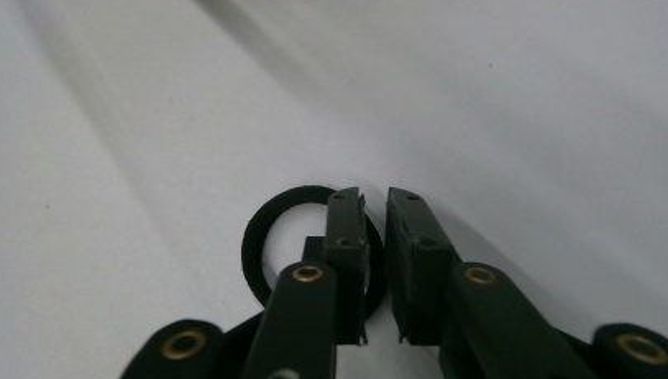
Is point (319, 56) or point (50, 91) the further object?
point (50, 91)

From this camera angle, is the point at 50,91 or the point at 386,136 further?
the point at 50,91

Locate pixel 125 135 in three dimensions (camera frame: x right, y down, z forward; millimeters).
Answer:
(-85, -22, 145)

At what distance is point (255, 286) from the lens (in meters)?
0.114

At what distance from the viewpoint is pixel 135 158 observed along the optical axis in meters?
0.140

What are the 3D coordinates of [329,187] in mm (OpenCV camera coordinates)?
(-2, -1, 120)

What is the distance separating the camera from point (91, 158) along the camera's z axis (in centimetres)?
14.4

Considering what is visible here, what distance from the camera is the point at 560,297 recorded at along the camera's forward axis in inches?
3.77

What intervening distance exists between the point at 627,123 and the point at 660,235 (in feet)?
0.113

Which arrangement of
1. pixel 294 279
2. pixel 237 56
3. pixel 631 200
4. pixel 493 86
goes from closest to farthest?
pixel 294 279, pixel 631 200, pixel 493 86, pixel 237 56

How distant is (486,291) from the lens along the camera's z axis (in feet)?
0.205

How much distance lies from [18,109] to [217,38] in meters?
0.098

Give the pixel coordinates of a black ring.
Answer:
(271, 232)

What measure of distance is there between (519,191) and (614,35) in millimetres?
65

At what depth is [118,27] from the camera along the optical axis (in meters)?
0.167

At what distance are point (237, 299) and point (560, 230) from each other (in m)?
0.099

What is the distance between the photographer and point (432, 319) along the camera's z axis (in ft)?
0.237

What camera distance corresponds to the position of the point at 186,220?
0.126 meters
